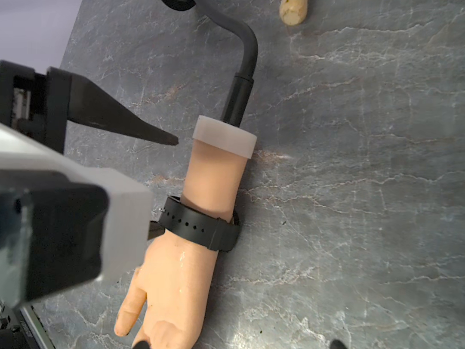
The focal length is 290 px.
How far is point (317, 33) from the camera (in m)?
0.234
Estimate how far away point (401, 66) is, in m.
0.190
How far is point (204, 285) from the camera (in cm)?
21.9
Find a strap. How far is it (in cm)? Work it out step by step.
Position in the image: (203, 230)
Endpoints: (160, 215), (238, 234)
Apparent size = sqrt((238 - 160)^2 + (234 - 215)^2) = 80 px
Real size ≈ 6.2 cm
Depth = focal length * real size / apparent size = 290 * 6.2 / 80 = 22.5 cm
